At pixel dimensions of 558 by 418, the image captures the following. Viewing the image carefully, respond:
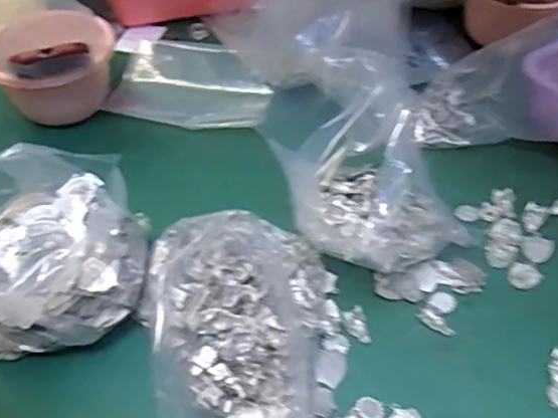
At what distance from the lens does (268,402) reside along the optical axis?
429 mm

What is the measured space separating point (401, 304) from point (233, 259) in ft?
0.55

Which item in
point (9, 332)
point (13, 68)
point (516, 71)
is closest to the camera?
point (9, 332)

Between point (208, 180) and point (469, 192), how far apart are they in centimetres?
28.3

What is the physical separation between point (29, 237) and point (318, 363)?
256 millimetres

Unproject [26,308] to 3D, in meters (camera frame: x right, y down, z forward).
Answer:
(-0.189, 0.075, 0.422)

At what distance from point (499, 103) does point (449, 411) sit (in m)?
0.34

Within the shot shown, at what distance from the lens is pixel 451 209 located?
2.000ft

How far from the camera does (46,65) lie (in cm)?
56.7

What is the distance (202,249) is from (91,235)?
93 millimetres

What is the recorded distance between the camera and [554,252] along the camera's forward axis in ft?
1.86

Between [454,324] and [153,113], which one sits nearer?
[454,324]

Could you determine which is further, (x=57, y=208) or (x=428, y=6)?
(x=428, y=6)

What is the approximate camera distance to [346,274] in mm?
538

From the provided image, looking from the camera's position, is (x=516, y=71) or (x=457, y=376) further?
(x=516, y=71)

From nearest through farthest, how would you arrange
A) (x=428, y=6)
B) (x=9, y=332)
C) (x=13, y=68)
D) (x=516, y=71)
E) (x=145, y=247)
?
(x=9, y=332) < (x=145, y=247) < (x=13, y=68) < (x=516, y=71) < (x=428, y=6)

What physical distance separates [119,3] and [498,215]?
1.962ft

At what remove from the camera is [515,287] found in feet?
1.78

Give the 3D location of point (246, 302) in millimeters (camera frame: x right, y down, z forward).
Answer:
(-24, 70, 427)

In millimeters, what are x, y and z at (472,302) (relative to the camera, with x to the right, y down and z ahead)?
(175, 85, 529)

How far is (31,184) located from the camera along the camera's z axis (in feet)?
1.61

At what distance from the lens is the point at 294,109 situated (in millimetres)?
677

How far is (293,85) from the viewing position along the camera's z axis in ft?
2.30
